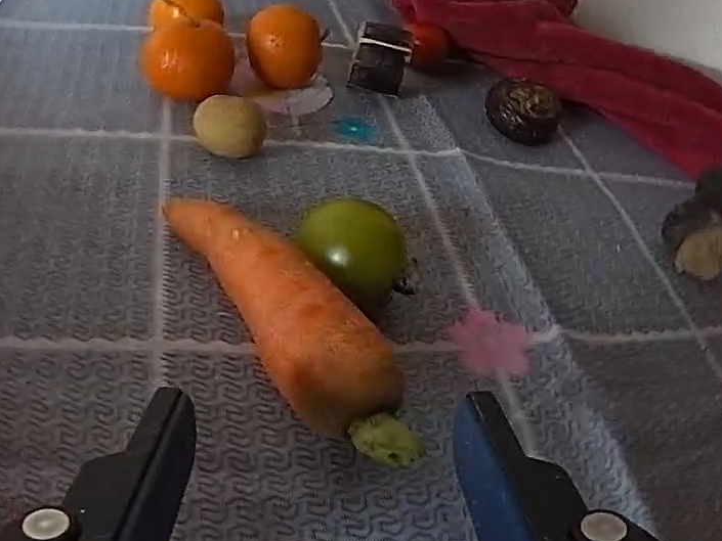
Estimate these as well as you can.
Pushing the oranges at [189, 57] to the carrot at [292, 308] moves it, in depth from the camera, closer
Toward the oranges at [189, 57], the carrot at [292, 308] must move in the image in this vertical direction: up.
